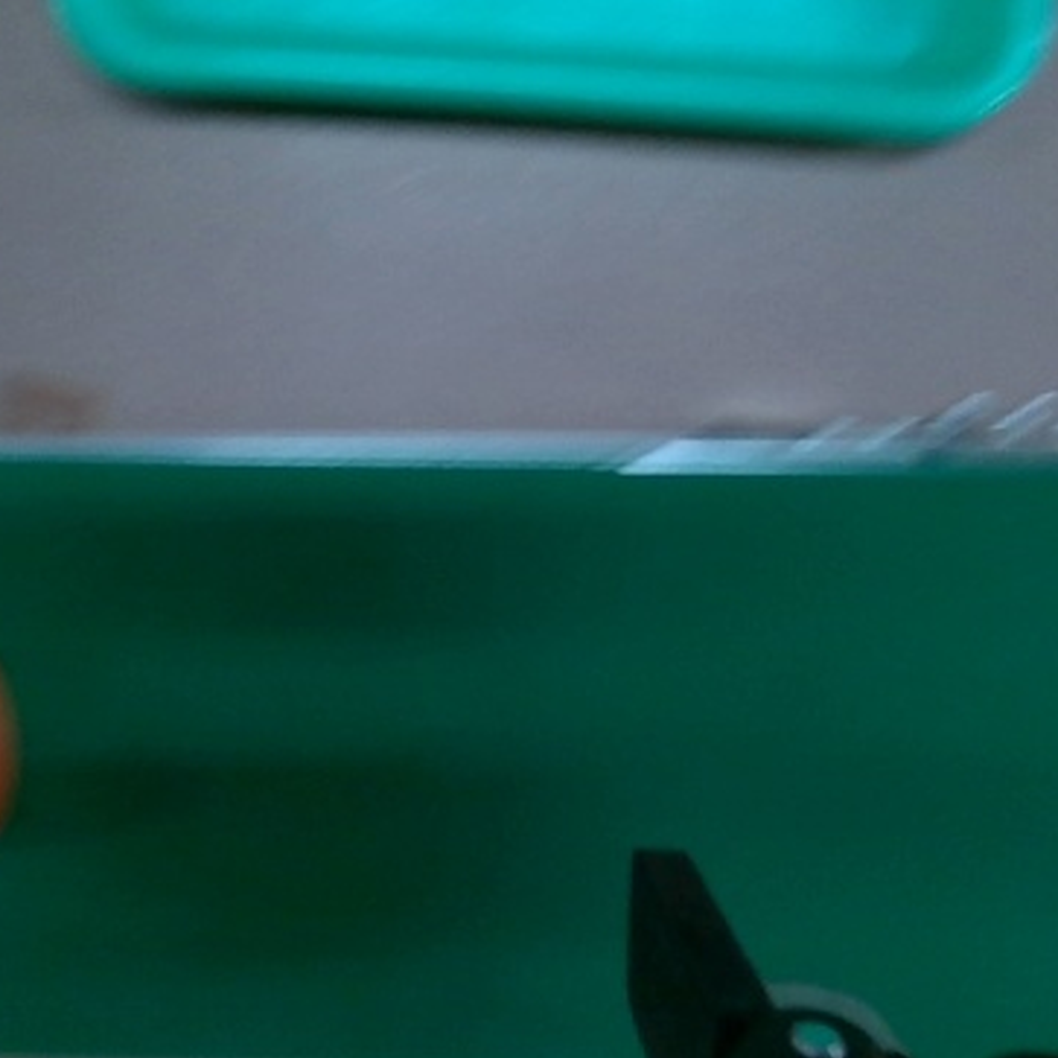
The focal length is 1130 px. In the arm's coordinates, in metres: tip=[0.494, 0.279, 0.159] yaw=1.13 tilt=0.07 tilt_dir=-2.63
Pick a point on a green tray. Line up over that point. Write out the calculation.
Green tray: pixel (365, 709)
Spot straight below the gripper: (353, 699)
Gap right in the picture ≈ 0.003 m
Gap up in the picture ≈ -0.002 m
Picture right, in the arm's axes = (cos(yaw), sin(yaw)) = (cos(1.13), sin(1.13)) = (0.427, 0.904)
Picture up, in the arm's axes = (-sin(yaw), cos(yaw)) = (-0.904, 0.427)
Move = gap right × picture right + gap up × picture up = 0.003 × (0.427, 0.904) + (-0.002) × (-0.904, 0.427) = (0.003, 0.002) m
Target = tip + move = (0.494, 0.279) + (0.003, 0.002) = (0.497, 0.281) m
Length of the move = √(0.003² + 0.002²) = 0.004 m
Lined up before moving (within 0.02 m)? 0.004 < 0.02, so yes
